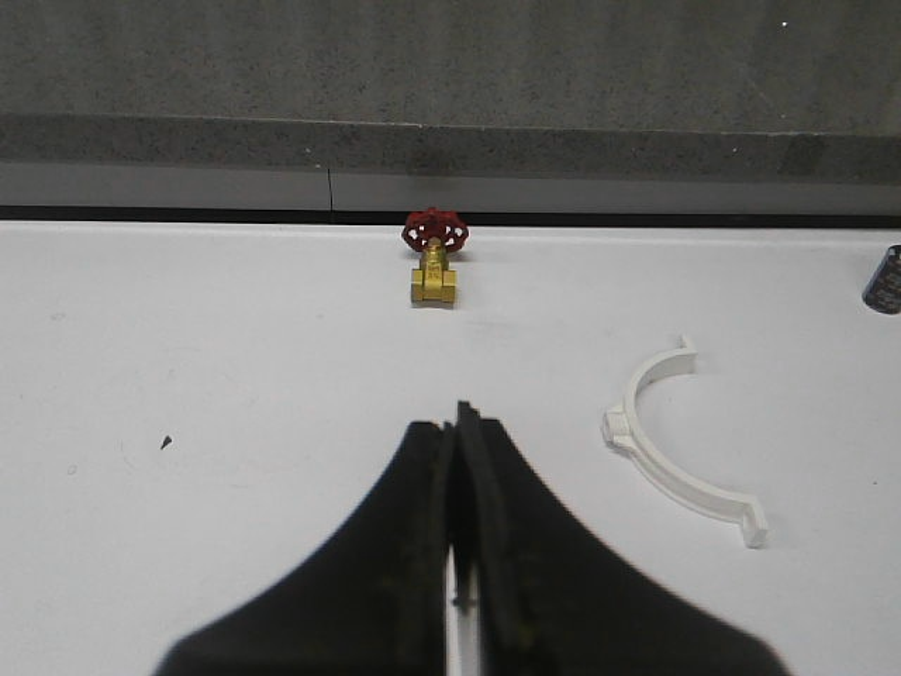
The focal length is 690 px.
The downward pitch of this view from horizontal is 44°.
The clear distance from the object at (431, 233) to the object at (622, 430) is 0.141 meters.
